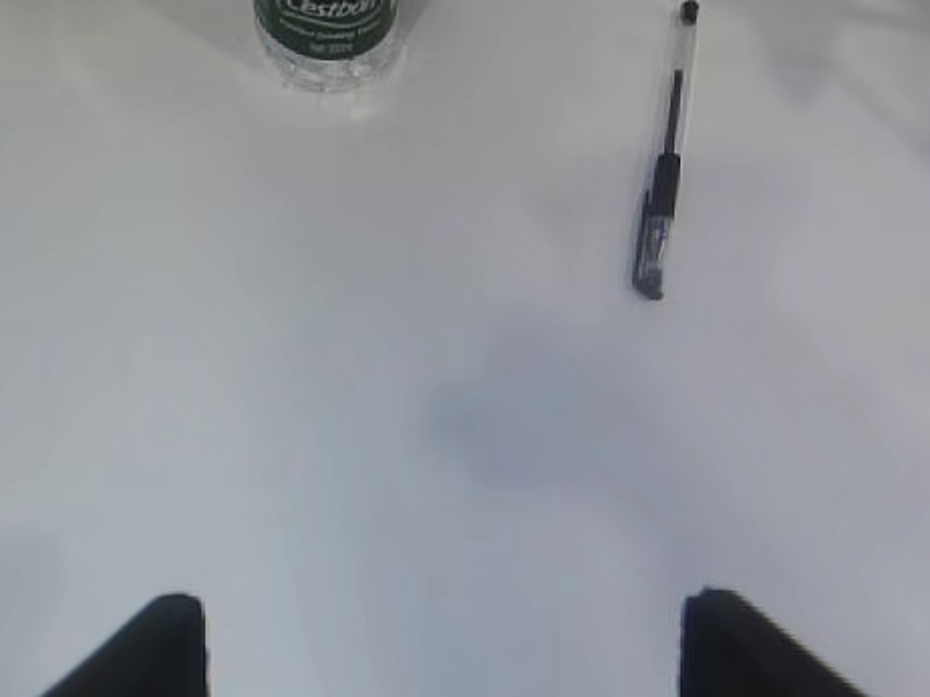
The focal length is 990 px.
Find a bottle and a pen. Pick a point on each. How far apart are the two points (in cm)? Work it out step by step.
Bottle: pixel (325, 3), depth ≈ 37.2 cm
Pen: pixel (659, 198), depth ≈ 41.7 cm
Difference across the image ≈ 15.0 cm
Depth difference = 41.7 - 37.2 = 4.5 cm
Straight-line distance = √(difference across the image² + depth difference²) = √(15.0² + 4.5²) = 15.7 cm
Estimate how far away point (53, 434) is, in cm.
36.9
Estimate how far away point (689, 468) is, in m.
0.388
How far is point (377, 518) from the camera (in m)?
0.370
